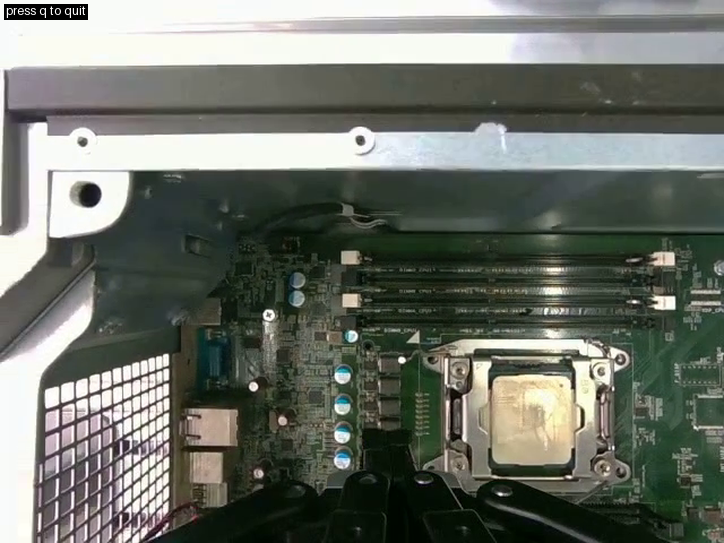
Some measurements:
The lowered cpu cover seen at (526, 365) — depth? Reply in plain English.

I'd estimate 21.9 centimeters.

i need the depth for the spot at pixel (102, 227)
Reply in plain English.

The camera is 8.1 centimeters from the spot at pixel (102, 227).

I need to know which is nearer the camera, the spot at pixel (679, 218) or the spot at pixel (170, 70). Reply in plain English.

the spot at pixel (170, 70)

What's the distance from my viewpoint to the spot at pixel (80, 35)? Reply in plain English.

8.1 centimeters.

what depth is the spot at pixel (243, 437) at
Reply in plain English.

Estimated at 22.5 centimeters.

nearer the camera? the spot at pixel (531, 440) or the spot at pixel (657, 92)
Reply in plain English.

The spot at pixel (657, 92).

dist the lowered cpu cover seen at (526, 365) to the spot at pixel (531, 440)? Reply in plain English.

3.6 centimeters

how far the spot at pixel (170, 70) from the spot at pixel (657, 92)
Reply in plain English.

approx 8.5 centimeters

